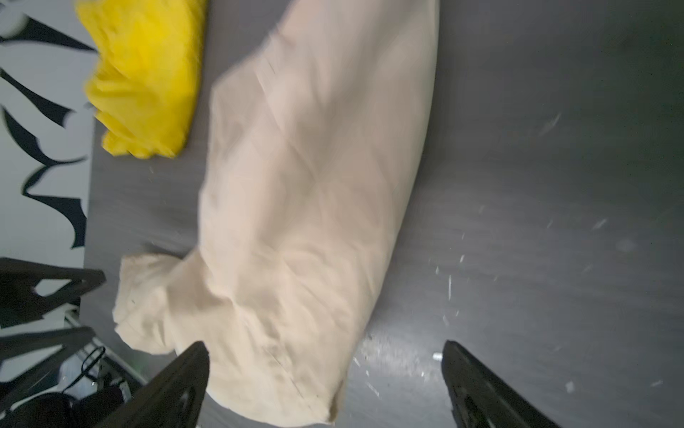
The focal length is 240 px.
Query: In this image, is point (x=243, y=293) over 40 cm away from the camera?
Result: no
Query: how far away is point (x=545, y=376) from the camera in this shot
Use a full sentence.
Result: Point (x=545, y=376) is at a depth of 17.4 cm.
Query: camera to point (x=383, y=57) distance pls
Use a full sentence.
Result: From the lens, point (x=383, y=57) is about 16.2 cm away.
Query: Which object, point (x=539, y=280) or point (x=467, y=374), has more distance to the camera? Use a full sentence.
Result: Of point (x=539, y=280) and point (x=467, y=374), the one with the larger depth is point (x=539, y=280).
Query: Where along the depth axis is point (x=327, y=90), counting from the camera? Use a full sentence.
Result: Measured from the camera, point (x=327, y=90) is 15.4 cm away.
